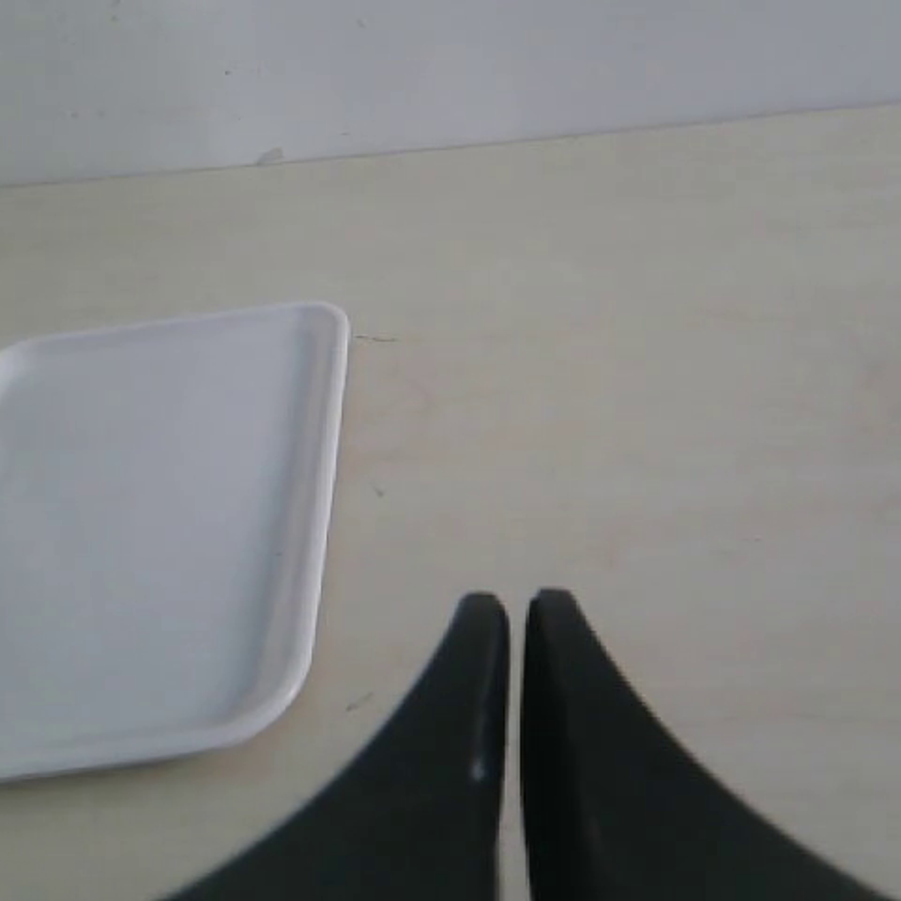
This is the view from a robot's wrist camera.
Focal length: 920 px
### In 3D, how far are the fingertips from the tray at 115,509? Roughly is fine.
32 cm.

